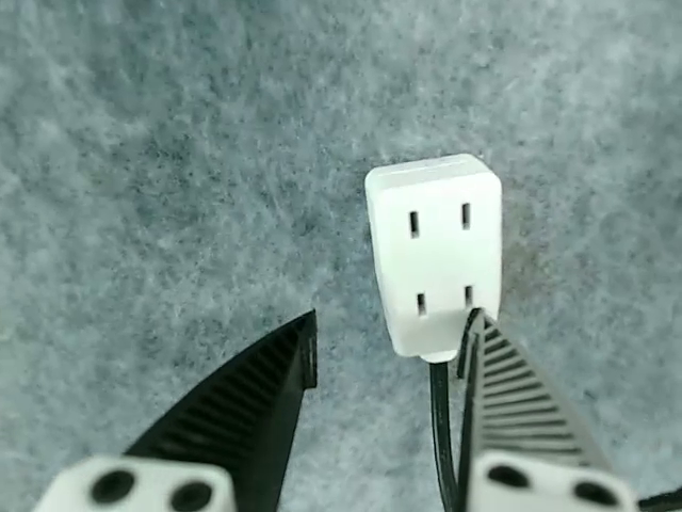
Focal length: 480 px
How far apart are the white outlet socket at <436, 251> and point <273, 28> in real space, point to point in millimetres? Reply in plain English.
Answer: That's roughly 62 millimetres.
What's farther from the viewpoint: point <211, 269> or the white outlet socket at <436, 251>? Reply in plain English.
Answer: Probably point <211, 269>.
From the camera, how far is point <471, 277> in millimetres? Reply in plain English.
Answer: 117 millimetres, roughly.
